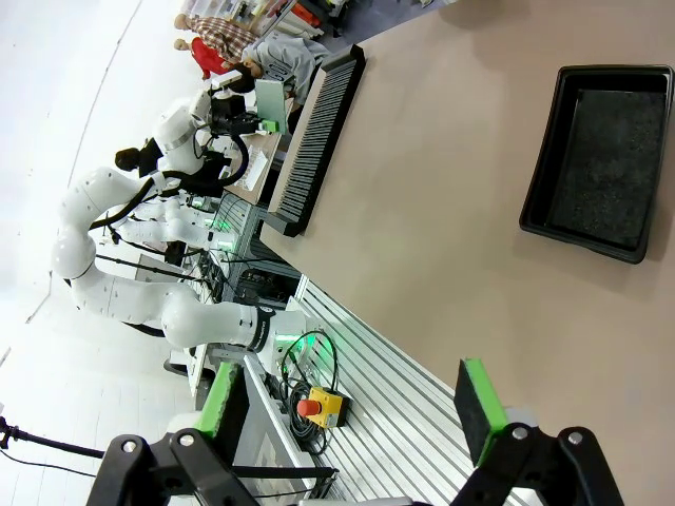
[INFO] depth of the spot at pixel (634, 472): 20.0 cm
[INFO] nearest pick (the tray at (601, 157), the spot at pixel (357, 234)): The tray at (601, 157)
[INFO] the spot at pixel (264, 452) distance to camera: 98.5 cm
[INFO] camera-nearest of the spot at pixel (509, 178) and the spot at pixel (104, 146): The spot at pixel (509, 178)
[INFO] the spot at pixel (119, 369) depth estimate: 383.1 cm
